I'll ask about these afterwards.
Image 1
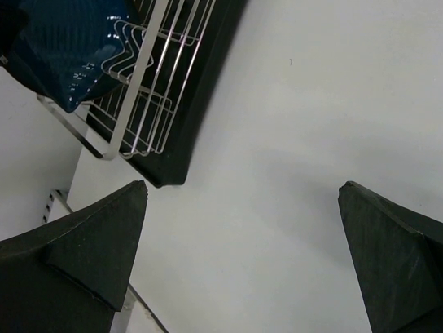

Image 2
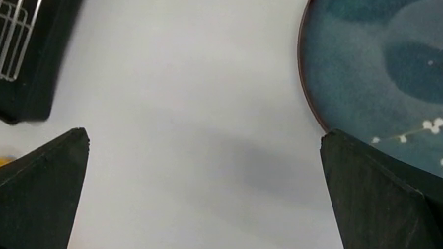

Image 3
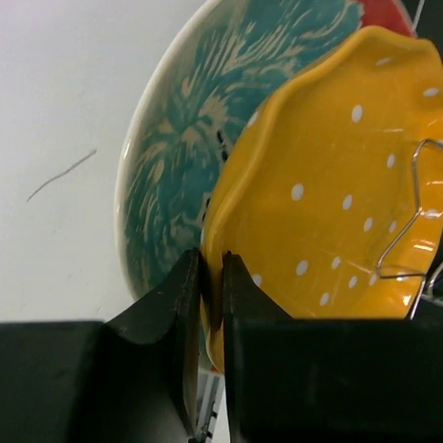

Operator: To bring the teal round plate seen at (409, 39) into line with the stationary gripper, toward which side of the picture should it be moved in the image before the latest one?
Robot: left
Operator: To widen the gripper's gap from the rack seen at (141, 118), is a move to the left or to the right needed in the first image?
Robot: right
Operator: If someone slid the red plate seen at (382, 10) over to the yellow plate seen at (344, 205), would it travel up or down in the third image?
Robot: down
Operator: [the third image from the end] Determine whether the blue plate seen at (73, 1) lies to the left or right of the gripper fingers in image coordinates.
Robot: left
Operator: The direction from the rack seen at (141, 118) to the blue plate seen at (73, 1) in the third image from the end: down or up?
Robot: up
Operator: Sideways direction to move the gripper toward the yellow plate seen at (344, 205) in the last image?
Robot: right
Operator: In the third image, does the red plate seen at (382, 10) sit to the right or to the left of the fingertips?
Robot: right
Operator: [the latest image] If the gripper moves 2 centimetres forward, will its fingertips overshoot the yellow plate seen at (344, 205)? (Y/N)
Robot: N
